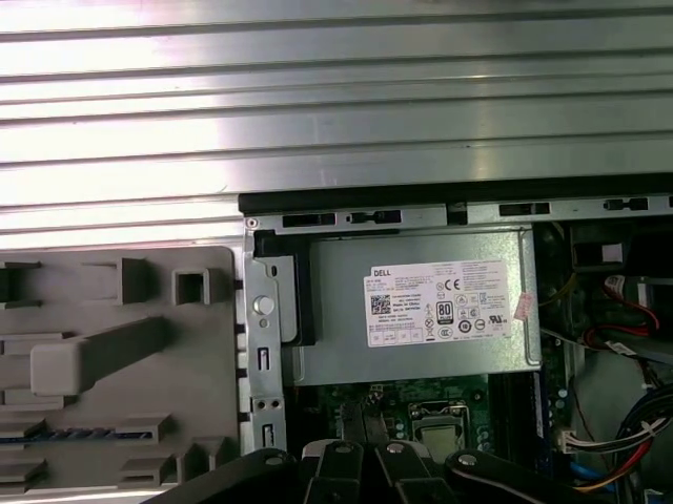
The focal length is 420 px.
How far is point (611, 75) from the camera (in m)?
0.391
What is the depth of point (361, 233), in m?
0.218
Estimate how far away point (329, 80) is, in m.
0.385
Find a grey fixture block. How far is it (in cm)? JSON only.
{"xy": [66, 368], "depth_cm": 22.8}
